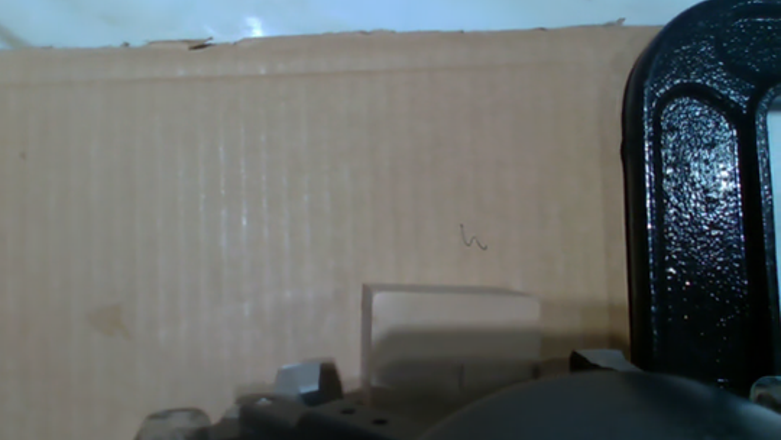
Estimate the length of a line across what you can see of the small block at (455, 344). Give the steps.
True span ≈ 5.8 cm
Edges: (362, 341), (541, 347)
Span in pixels = √((541 - 362)² + (347 - 341)²) = 179 px
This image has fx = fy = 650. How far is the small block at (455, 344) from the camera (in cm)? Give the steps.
Distance from the camera = focal length × true span / span in pixels = 650 × 5.8 / 179 = 21.1 cm
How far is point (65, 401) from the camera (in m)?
0.24
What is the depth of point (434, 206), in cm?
24.8
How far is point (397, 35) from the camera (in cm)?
25.5
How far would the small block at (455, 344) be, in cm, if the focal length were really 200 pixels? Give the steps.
Distance from the camera = focal length × true span / span in pixels = 200 × 5.8 / 179 = 6.5 cm
